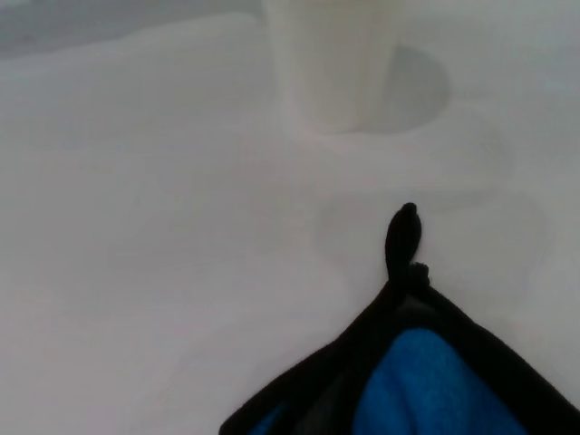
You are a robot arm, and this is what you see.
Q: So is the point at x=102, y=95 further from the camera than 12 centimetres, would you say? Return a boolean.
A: true
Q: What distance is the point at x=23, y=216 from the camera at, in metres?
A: 0.237 metres
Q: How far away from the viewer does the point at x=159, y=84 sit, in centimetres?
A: 28.4 centimetres
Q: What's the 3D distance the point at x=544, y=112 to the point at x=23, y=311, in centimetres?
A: 24.4 centimetres
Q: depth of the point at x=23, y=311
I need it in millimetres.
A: 217 millimetres
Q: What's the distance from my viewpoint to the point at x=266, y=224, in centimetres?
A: 23.5 centimetres
